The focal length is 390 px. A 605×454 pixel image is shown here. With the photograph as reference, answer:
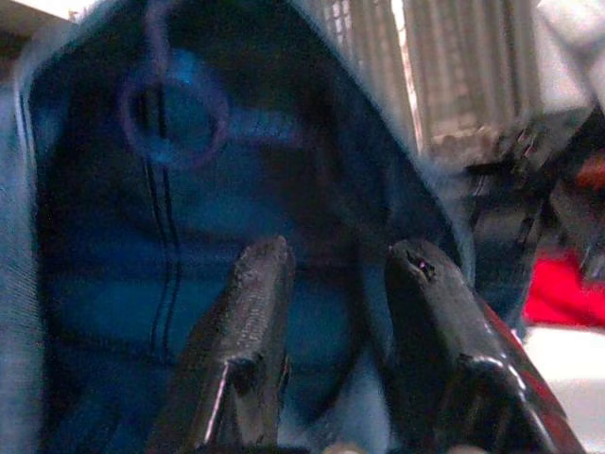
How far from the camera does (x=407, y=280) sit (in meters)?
0.079

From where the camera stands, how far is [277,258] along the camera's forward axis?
3.20 inches

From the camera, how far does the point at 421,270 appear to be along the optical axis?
0.076 metres

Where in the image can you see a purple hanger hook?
[170, 108]

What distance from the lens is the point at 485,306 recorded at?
2.65 inches

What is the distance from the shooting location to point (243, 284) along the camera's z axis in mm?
73

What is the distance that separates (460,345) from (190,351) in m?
0.043

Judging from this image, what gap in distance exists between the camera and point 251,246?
8.7 centimetres

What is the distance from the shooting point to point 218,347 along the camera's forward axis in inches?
2.39

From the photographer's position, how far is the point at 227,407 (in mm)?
56

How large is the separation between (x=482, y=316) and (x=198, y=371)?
47 millimetres

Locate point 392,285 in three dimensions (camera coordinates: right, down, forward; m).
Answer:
(0.020, 0.014, 0.091)

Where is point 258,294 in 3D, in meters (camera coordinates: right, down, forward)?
(-0.009, 0.012, 0.070)
